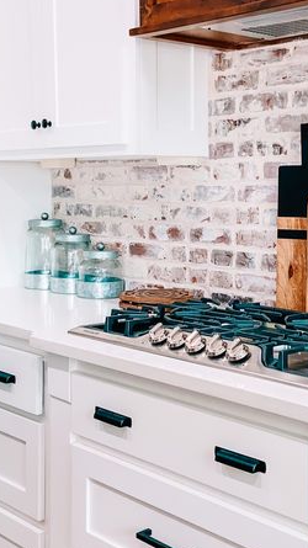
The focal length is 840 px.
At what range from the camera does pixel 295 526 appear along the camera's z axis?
1498mm

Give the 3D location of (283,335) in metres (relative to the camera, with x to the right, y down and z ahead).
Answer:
(0.28, 0.13, 1.83)

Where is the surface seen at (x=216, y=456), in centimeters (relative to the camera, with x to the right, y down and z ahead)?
(12, 35, 161)

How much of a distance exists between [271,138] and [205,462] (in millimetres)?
1011

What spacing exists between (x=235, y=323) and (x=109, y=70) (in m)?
0.82

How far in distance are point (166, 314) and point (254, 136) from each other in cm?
60

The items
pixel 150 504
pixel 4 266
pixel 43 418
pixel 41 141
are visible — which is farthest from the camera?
pixel 4 266

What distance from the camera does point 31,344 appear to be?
84.5 inches

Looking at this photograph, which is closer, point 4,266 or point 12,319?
point 12,319

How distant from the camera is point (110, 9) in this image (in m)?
2.29

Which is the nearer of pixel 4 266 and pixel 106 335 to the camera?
pixel 106 335

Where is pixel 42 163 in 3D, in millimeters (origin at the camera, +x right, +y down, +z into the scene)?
(-409, -407, 3099)

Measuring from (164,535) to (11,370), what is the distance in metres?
0.71

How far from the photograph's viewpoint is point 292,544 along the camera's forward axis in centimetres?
149

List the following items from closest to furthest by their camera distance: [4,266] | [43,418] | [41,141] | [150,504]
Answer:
[150,504]
[43,418]
[41,141]
[4,266]

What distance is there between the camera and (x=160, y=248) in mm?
2715

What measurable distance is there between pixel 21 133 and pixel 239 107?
2.49ft

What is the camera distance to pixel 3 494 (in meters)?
2.38

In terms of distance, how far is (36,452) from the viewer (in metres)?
2.23

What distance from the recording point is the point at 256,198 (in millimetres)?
2371

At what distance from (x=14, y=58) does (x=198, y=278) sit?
942 mm

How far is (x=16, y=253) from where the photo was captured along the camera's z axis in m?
3.16

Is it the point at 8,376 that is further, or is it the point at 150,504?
the point at 8,376
